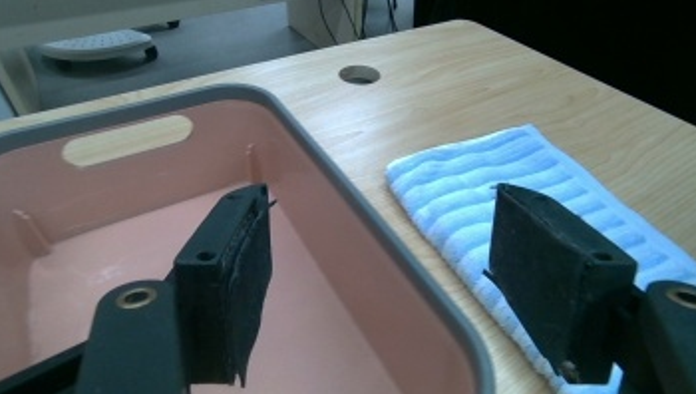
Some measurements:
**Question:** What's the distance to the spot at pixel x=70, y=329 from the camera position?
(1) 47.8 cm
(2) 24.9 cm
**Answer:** 2

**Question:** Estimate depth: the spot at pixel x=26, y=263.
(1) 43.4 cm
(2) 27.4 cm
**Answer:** 2

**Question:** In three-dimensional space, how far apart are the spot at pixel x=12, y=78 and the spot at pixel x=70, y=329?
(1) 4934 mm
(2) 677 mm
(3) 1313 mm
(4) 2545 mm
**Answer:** 3

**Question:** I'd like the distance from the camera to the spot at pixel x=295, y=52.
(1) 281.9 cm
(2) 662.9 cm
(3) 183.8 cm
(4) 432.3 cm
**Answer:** 3

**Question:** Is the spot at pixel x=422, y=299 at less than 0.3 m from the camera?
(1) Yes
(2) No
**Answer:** 1

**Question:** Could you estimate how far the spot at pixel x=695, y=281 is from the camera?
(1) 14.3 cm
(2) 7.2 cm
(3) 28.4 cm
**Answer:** 3

